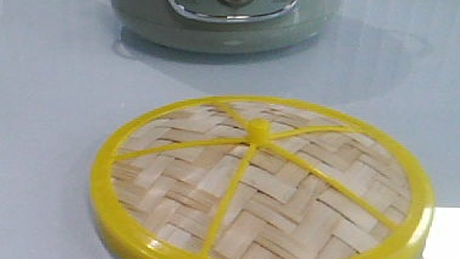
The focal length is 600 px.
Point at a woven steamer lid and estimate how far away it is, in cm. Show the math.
Pixel: (278, 197)
Edge pixels: (98, 155), (422, 245)
Apparent size = √((422 − 98)² + (245 − 155)²) = 336 px
True size ≈ 21.0 cm
Depth = focal length × true size ÷ apparent size = 600 × 21.0 ÷ 336 = 37.5 cm
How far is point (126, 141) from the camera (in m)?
0.43
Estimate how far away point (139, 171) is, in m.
0.39
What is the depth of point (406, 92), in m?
0.54
